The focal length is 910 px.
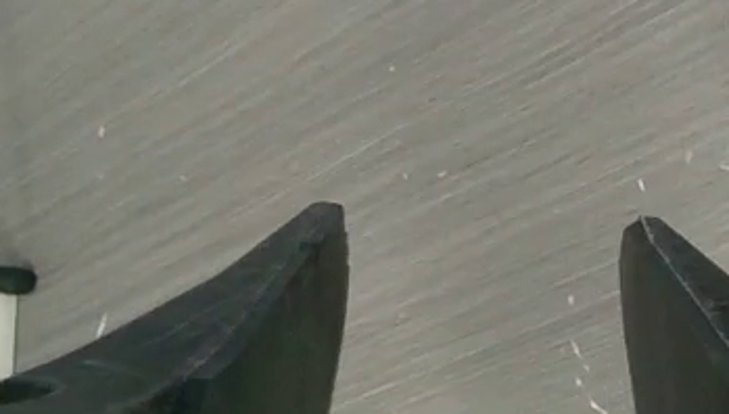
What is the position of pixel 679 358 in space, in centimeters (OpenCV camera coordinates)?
(3.4, 1.6, 9.5)

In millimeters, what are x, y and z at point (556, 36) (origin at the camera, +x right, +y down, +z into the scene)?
(93, -83, 426)

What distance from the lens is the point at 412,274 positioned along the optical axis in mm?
470

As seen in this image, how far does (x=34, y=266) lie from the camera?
0.631 meters

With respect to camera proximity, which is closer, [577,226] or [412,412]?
[577,226]

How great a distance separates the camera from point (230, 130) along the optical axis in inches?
21.29

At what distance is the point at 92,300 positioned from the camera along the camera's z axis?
23.57 inches

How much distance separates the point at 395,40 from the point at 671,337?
393 mm

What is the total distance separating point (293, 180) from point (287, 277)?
40.3 cm

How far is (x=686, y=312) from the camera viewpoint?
0.313 feet

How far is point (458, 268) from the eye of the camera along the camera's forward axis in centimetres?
45.5

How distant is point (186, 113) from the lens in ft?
1.836

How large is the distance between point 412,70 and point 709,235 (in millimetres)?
176

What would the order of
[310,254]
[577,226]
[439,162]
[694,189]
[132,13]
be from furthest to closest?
[132,13]
[439,162]
[577,226]
[694,189]
[310,254]

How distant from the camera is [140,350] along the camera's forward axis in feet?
0.301

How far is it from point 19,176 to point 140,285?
134mm

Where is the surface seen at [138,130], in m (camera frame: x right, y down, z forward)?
(-0.137, -0.049, 0.582)

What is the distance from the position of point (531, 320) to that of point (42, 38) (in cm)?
39.5

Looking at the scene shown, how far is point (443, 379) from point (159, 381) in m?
0.387

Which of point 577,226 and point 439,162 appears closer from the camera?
point 577,226

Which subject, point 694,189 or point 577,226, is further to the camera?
point 577,226

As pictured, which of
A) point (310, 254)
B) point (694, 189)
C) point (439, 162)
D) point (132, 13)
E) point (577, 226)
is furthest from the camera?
point (132, 13)

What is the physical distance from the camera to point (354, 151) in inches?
19.35
